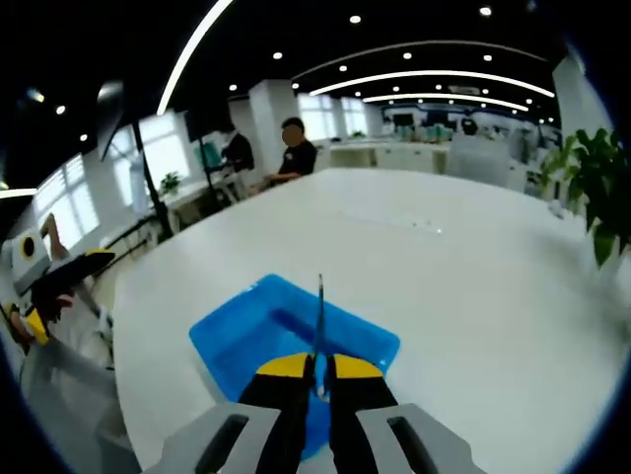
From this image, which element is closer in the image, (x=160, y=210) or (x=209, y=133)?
(x=160, y=210)

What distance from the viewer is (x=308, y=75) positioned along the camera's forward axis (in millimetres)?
3240

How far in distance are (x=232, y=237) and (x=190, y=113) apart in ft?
5.582

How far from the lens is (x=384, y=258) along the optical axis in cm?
32.7

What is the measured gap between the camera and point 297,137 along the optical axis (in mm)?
1777

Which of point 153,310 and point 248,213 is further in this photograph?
point 248,213

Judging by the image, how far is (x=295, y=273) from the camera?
33.2cm

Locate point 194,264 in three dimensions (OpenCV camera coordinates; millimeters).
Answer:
(-279, 27, 413)

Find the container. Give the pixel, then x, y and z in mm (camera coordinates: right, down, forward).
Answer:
(281, 331), at (-43, 92, 229)

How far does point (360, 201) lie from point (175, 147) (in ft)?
12.674

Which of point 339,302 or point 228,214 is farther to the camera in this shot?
point 228,214

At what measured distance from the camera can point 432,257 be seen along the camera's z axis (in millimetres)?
306

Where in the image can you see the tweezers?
(320, 310)

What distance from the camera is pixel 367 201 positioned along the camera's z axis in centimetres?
56.4

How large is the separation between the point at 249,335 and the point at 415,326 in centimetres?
19.3

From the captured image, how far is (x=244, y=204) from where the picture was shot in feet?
2.506

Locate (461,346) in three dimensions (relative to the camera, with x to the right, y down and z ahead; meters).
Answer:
(0.152, 0.100, 0.167)

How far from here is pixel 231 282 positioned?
13.07 inches

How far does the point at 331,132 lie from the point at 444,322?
18.250ft
